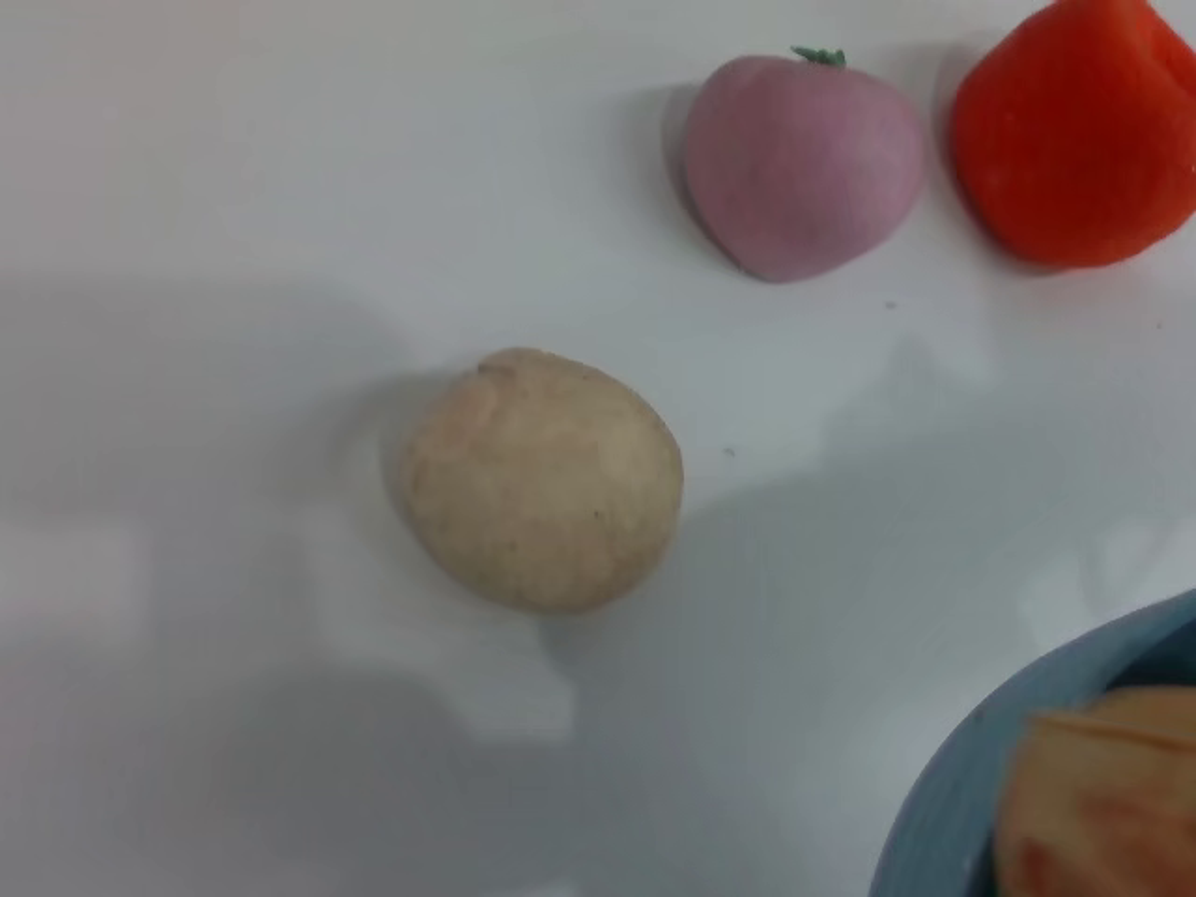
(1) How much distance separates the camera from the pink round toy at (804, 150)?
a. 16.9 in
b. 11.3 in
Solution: b
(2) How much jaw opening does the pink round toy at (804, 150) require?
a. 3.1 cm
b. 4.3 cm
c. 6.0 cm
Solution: c
